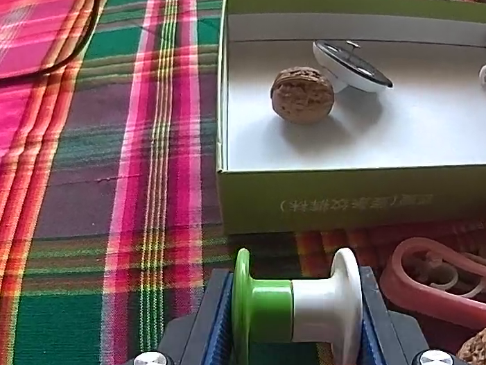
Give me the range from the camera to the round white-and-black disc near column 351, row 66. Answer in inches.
8.0
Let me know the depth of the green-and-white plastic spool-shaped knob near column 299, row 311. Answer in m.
0.100
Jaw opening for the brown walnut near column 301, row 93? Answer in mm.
30
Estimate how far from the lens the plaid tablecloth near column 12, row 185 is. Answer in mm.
175
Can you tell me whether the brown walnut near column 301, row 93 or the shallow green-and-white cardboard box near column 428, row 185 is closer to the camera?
shallow green-and-white cardboard box
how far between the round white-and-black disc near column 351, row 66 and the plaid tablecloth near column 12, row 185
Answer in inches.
6.9
